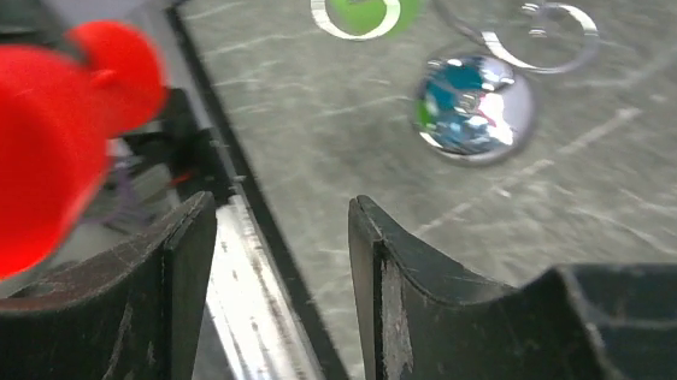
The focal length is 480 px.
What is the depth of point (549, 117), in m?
0.553
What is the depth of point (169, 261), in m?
0.096
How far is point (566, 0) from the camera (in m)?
0.594
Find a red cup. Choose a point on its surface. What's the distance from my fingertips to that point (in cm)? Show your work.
Where the fingertips would meet: at (290, 196), depth ~ 14.9 cm
Red cup: at (11, 123), depth ~ 15.4 cm
Forward = object depth - fingertip depth = 15.4 - 14.9 = 0.5 cm
Right of the fingertips ~ -9.2 cm
Down from the fingertips ~ -2.3 cm
Total distance = sqrt(forward**2 + right**2 + down**2) = sqrt(0.5**2 + (-9.2)**2 + (-2.3)**2) = 9.5 cm
